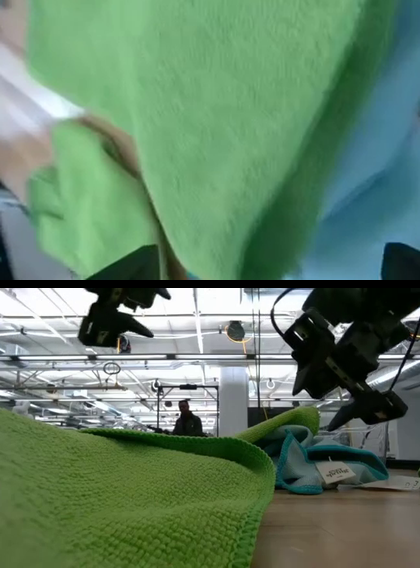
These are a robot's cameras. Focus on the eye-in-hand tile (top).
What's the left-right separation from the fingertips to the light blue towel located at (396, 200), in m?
0.04 m right, more or less.
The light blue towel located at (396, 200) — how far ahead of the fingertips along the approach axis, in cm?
3 cm ahead.
